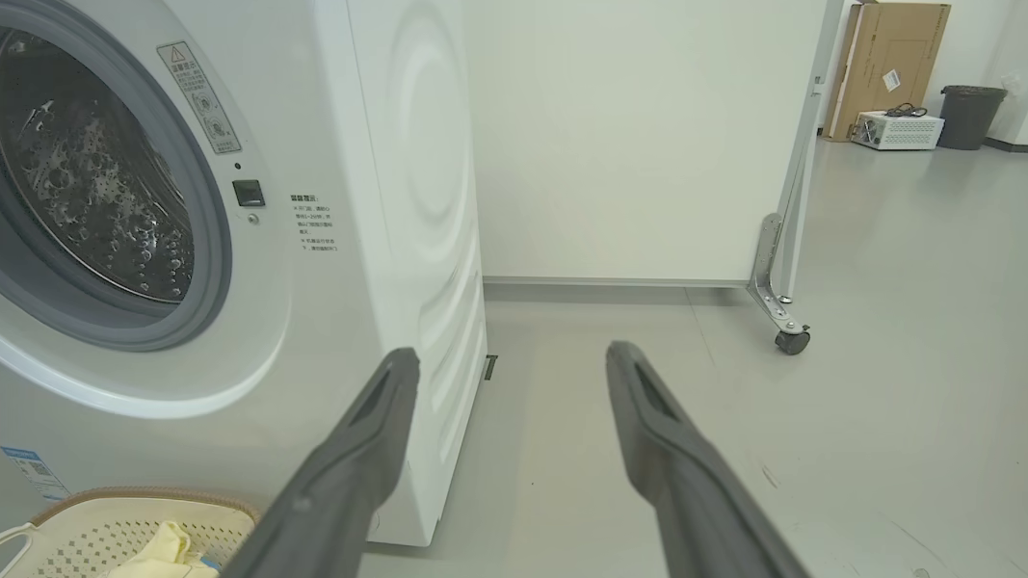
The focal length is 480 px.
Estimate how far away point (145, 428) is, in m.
0.53
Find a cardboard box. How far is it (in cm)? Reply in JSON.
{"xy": [891, 59], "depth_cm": 241.7}
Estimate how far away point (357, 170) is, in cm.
36.1
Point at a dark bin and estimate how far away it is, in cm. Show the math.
Pixel: (968, 116)
Edges: (939, 114), (992, 120)
Apparent size = sqrt((992 - 939)^2 + (120 - 114)^2) = 53 px
True size: about 27.1 cm
Depth = focal length * true size / apparent size = 480 * 27.1 / 53 = 245.4 cm
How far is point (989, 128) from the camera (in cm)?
248.3
